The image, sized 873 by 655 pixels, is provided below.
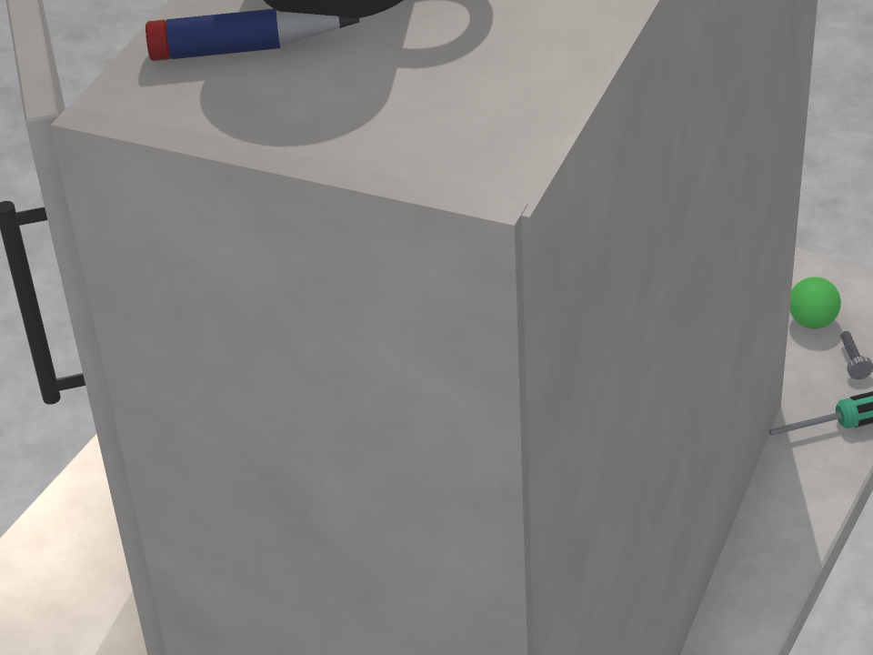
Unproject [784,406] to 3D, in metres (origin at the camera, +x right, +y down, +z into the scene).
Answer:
(0.258, 0.058, 1.458)

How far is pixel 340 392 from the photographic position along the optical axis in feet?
2.795

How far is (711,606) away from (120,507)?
1.618 feet

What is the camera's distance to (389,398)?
0.842 m

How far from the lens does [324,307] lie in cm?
82.1

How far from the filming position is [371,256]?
0.791 metres

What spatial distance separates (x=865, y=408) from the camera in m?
1.423

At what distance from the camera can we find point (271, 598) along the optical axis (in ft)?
3.187

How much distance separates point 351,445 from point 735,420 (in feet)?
1.563

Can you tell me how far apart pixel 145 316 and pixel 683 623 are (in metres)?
0.534

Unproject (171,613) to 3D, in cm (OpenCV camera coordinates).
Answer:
(-13.7, 14.8, 101.5)

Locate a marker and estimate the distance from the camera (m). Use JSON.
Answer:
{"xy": [235, 33], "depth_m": 0.838}

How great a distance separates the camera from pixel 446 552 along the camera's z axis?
2.933 feet

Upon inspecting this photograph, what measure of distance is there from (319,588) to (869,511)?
167.1cm

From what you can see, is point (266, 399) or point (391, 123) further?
point (266, 399)

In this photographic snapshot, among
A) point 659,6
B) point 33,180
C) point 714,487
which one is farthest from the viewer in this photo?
point 33,180

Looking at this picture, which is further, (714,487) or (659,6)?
(714,487)

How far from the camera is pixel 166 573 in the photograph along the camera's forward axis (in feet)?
3.260
